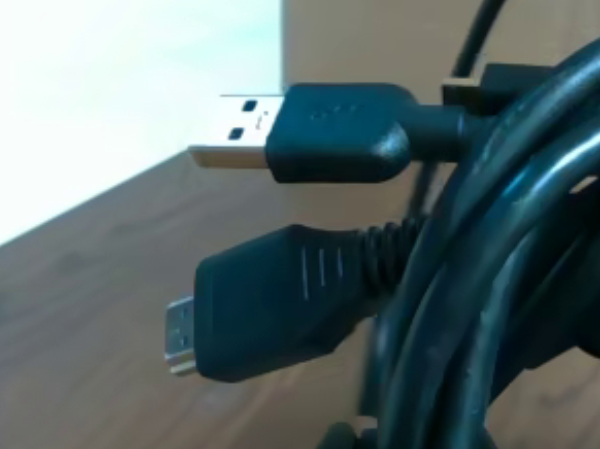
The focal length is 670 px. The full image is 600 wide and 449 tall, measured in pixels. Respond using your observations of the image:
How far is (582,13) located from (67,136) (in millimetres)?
589

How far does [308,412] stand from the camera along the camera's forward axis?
20.48 inches

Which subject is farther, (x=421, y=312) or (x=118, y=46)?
(x=118, y=46)

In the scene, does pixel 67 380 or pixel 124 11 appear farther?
pixel 124 11

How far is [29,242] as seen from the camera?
2.358 ft

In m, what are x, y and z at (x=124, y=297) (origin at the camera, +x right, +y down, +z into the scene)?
(-0.155, 0.067, 0.644)

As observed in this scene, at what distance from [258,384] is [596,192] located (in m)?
0.486

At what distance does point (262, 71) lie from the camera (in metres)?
0.988

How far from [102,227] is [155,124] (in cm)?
15.9

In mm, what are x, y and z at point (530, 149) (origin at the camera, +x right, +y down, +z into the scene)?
(30, -10, 83)

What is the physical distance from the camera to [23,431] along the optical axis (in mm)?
512

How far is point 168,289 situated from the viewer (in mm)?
655

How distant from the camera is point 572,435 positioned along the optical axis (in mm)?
490

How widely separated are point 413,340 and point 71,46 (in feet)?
2.307

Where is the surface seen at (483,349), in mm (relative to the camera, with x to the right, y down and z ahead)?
(23, 15, 80)

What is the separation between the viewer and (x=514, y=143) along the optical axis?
82 millimetres

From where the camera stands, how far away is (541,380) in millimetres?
542

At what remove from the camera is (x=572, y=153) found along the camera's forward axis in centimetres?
7.9

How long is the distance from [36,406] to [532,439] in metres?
0.373

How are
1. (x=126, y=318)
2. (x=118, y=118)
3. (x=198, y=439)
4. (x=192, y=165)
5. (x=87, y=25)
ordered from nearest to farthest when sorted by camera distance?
(x=198, y=439) → (x=126, y=318) → (x=87, y=25) → (x=118, y=118) → (x=192, y=165)

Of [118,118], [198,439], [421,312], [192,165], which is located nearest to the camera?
[421,312]

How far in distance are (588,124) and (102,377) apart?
0.528m

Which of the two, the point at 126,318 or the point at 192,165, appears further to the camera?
the point at 192,165
